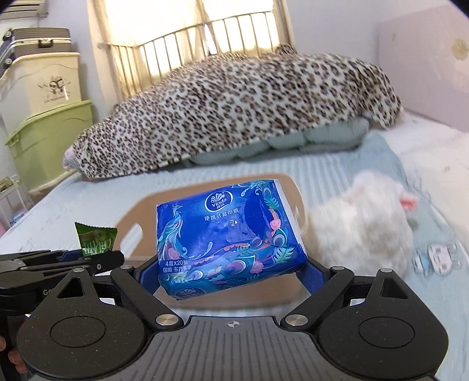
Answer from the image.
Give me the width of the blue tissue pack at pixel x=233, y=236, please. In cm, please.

8.1 centimetres

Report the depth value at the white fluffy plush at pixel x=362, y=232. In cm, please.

23.4 centimetres

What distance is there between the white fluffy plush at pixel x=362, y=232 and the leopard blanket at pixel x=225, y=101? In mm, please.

612 millimetres

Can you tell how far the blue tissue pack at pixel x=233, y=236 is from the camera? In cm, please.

12.1 centimetres

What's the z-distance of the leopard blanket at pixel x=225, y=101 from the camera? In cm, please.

67.5 centimetres

